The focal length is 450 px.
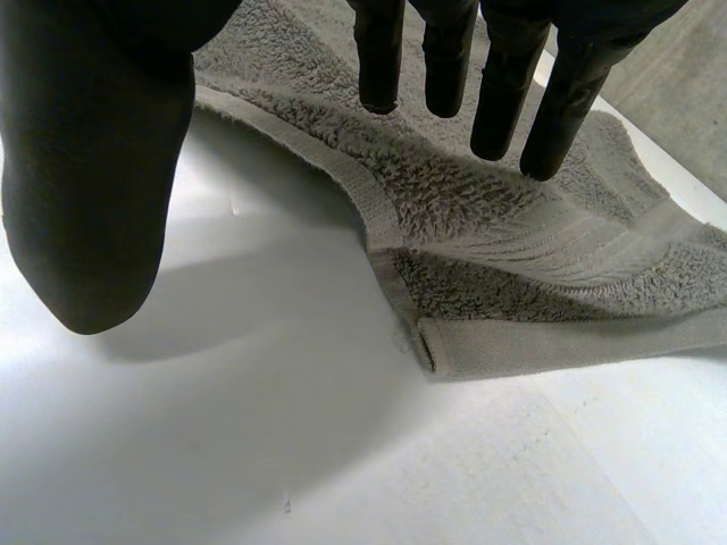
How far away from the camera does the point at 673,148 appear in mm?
565

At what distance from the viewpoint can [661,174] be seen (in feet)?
1.635

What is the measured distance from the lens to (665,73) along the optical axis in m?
0.560

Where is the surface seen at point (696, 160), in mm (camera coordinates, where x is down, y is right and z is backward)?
(-134, 418, -549)

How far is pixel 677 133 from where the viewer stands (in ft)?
1.838

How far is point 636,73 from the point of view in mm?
584

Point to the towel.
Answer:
(490, 203)

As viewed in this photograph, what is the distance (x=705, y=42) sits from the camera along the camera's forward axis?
527mm

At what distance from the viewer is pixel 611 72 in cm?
60.5

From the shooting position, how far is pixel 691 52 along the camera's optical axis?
1.768ft
